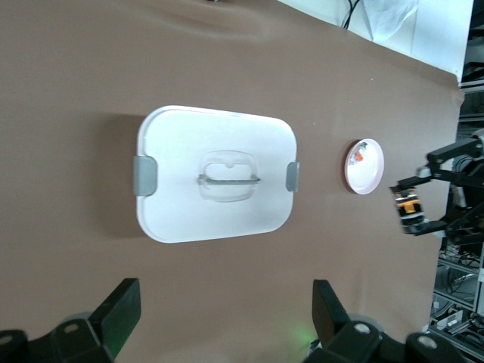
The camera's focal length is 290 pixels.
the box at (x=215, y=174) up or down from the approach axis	up
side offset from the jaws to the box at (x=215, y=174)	left by 44 mm
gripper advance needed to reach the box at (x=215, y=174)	381 mm
